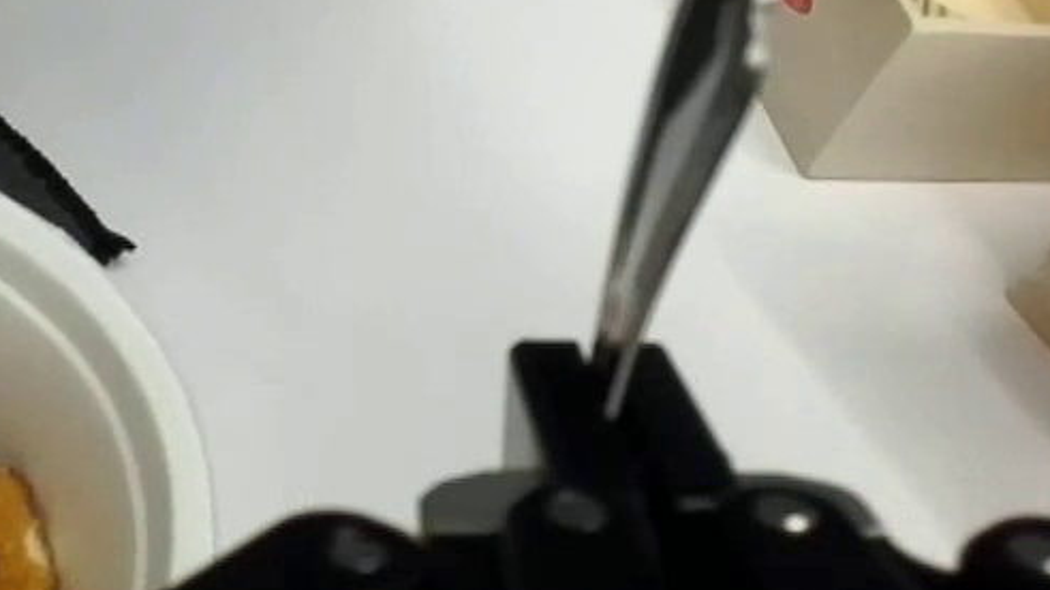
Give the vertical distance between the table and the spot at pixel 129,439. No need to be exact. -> About 53 millimetres.
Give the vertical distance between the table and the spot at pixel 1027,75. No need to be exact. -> About 45 millimetres.
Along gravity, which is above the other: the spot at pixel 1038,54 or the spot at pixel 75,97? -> The spot at pixel 1038,54.
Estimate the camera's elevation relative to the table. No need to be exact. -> About 294 millimetres.
